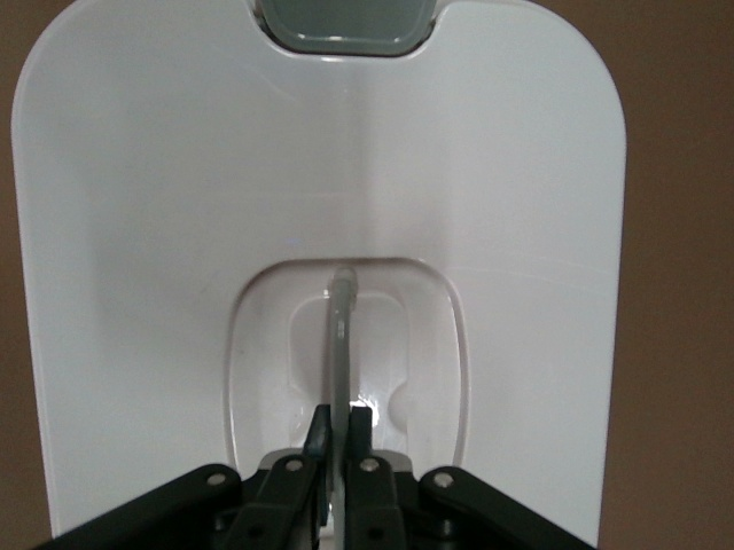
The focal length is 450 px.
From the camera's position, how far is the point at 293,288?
0.172m

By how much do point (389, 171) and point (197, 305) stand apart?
0.290 feet

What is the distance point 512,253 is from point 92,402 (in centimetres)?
16.9

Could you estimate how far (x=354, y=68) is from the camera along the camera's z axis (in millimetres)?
159

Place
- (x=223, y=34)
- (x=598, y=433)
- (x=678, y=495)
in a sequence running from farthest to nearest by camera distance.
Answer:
1. (x=678, y=495)
2. (x=598, y=433)
3. (x=223, y=34)

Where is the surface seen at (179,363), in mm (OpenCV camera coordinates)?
(-73, 32, 169)

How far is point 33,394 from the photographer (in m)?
0.205

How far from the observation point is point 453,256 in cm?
17.6

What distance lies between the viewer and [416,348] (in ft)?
0.592

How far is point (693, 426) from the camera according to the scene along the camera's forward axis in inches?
14.07

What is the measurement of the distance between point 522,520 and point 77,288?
0.521 feet

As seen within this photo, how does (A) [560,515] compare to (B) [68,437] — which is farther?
(A) [560,515]

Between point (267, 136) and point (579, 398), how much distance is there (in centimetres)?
16.4

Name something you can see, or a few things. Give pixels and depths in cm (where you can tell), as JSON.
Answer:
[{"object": "lid", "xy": [172, 229], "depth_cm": 16.3}, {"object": "clear handle", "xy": [341, 332]}]

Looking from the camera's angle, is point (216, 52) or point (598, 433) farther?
point (598, 433)

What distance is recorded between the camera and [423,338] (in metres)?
0.180

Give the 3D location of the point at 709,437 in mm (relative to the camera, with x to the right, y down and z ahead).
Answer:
(277, 129, 360)

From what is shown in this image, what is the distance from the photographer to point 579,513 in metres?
0.196
